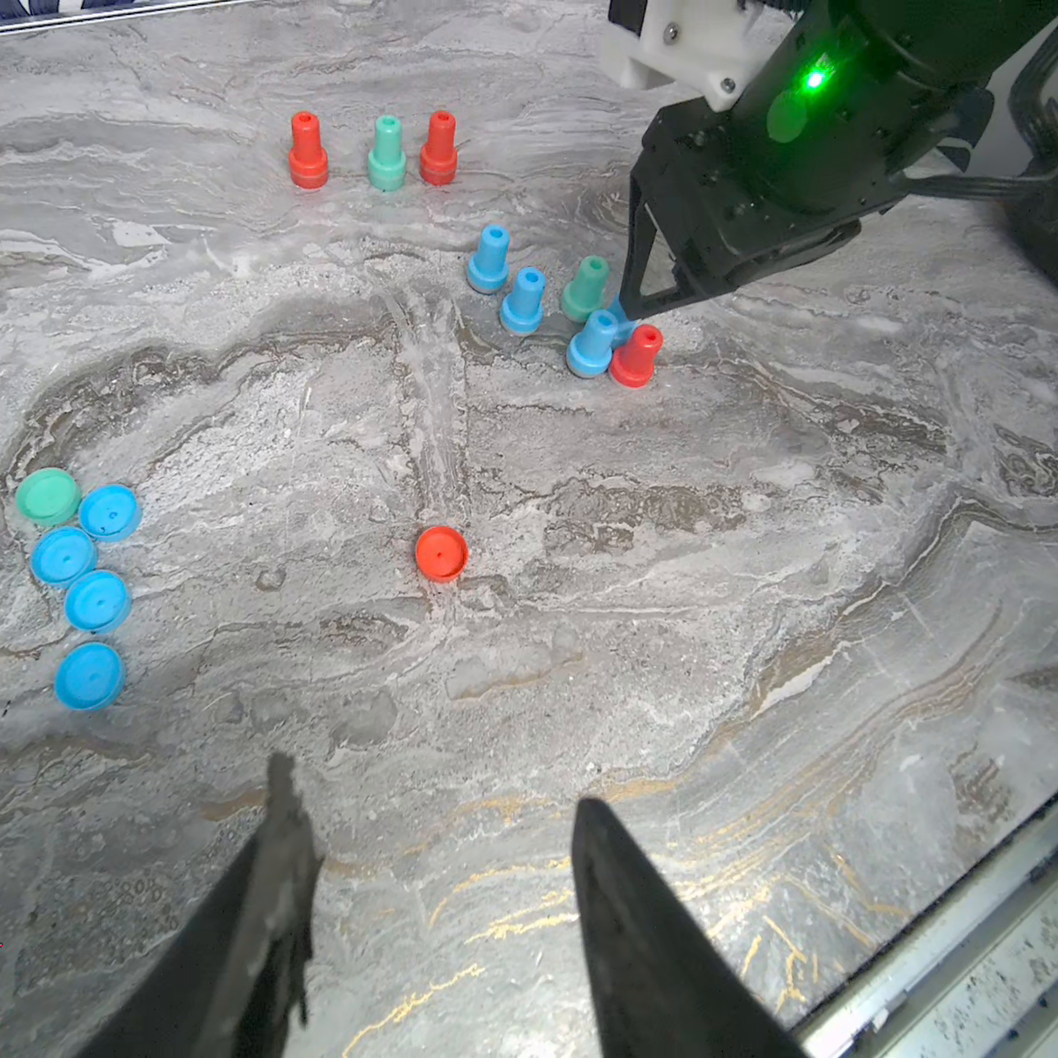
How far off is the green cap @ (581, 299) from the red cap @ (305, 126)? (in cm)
20.4 cm
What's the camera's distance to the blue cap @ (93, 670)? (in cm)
25.6 cm
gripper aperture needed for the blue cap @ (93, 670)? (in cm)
2.8 cm
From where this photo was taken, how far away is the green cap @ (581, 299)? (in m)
0.364 m
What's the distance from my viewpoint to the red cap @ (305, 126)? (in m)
0.379 m
